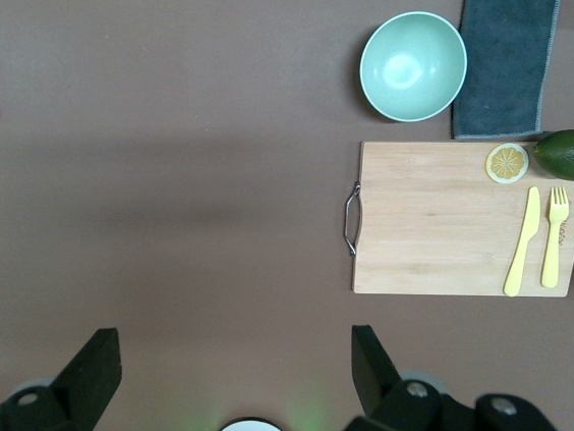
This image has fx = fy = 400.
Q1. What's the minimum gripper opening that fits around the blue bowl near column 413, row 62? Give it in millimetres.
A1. Looks like 130 mm.

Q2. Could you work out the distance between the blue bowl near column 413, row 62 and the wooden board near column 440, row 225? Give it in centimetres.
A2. About 23.9 cm apart.

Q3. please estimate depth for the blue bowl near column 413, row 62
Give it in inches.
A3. It's roughly 20.8 in from the lens.

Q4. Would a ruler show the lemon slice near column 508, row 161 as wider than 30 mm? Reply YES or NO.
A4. YES

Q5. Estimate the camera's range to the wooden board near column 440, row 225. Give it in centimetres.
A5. 58.4 cm.

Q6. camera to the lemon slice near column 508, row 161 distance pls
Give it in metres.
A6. It's 0.554 m away.

